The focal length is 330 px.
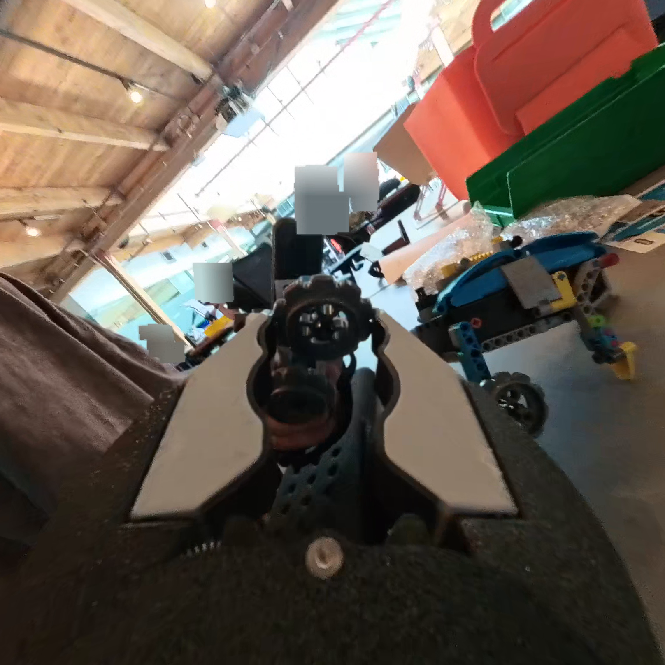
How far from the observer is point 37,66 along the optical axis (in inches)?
114.52

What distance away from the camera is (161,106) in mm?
4377

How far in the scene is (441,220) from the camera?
0.98 meters

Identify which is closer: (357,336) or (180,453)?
(180,453)

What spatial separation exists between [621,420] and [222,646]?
0.23m

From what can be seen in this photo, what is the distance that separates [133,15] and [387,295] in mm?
4162

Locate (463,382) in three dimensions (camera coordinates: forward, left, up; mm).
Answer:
(93, -37, -14)

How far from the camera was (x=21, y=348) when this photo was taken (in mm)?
295

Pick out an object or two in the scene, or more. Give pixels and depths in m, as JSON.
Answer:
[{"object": "orange case", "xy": [532, 58], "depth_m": 0.556}, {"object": "green bin", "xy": [596, 156], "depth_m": 0.416}, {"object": "grey table", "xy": [639, 442], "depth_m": 0.175}]

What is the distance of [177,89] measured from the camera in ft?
14.15

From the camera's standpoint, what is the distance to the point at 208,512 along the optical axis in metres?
0.06

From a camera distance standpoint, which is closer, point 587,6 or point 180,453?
point 180,453

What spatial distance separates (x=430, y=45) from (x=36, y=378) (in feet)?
20.93

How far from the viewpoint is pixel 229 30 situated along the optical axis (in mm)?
4124

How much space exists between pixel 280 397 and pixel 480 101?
684mm

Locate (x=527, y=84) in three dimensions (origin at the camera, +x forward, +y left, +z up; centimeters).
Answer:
(56.8, -31.9, 40.4)

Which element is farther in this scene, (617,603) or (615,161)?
(615,161)

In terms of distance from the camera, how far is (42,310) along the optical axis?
1.086 ft
